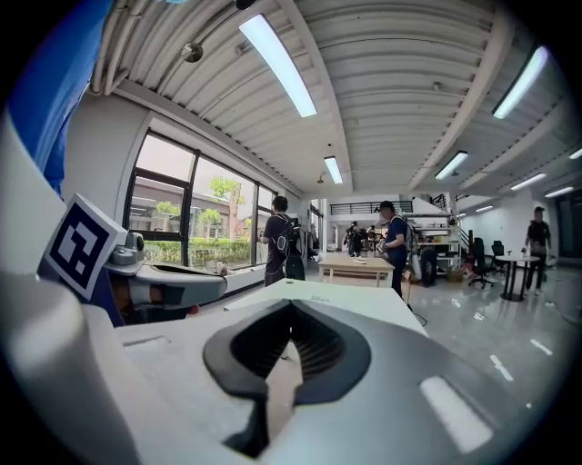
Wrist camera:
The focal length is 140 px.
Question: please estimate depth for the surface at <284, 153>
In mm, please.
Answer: 2716 millimetres

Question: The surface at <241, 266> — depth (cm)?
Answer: 304.5 centimetres

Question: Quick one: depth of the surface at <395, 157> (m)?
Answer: 2.364 metres

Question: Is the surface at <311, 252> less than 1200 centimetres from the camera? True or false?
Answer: true

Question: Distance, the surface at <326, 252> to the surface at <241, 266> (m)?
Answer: 3.607 metres

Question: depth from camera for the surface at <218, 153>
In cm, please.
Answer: 212.4 centimetres

